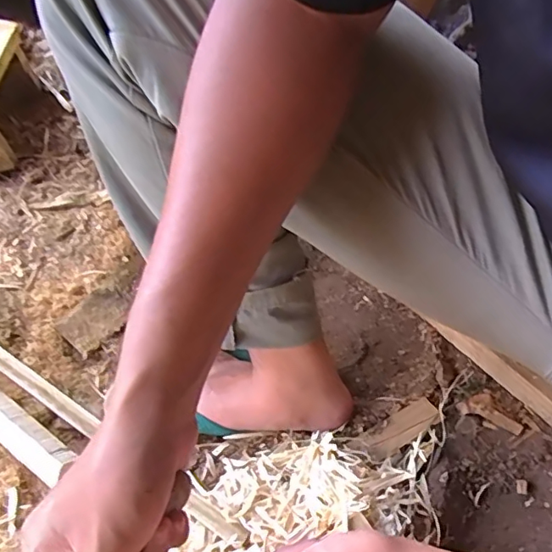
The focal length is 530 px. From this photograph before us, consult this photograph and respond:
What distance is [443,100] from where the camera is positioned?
0.376 metres

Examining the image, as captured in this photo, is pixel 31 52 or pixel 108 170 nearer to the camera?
pixel 108 170

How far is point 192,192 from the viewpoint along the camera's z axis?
0.293 meters

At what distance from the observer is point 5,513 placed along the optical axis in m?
0.517

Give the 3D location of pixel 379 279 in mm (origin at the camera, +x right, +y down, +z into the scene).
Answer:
(84, 3, 420)

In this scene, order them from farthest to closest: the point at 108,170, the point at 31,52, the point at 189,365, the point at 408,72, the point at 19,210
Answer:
the point at 31,52 > the point at 19,210 > the point at 108,170 > the point at 408,72 > the point at 189,365

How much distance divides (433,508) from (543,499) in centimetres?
13.0

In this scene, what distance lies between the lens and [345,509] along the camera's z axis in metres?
0.492

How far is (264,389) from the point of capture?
1.759 ft

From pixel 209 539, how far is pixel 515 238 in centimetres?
38.8

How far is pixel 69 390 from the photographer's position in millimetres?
636

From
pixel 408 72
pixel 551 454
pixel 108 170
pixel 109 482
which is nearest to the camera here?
pixel 109 482

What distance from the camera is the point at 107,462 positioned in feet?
0.885

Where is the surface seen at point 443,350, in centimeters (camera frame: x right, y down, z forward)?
(20.4, 9.1, 62.3)

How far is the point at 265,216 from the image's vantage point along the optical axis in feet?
1.012

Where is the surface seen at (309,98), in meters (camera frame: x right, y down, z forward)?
(0.019, -0.096, 0.302)

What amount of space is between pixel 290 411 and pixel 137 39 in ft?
1.188

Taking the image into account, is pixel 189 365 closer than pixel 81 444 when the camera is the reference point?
Yes

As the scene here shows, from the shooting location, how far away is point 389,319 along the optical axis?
0.671 m

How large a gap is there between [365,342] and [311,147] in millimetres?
396

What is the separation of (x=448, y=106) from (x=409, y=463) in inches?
14.02

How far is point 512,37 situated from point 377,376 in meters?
0.463
